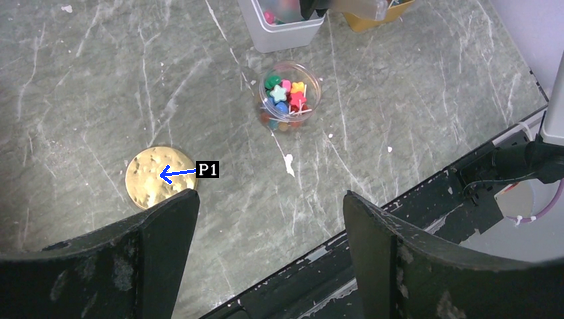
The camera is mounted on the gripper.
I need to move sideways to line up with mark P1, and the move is 14cm left.
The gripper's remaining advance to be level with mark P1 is 13cm.
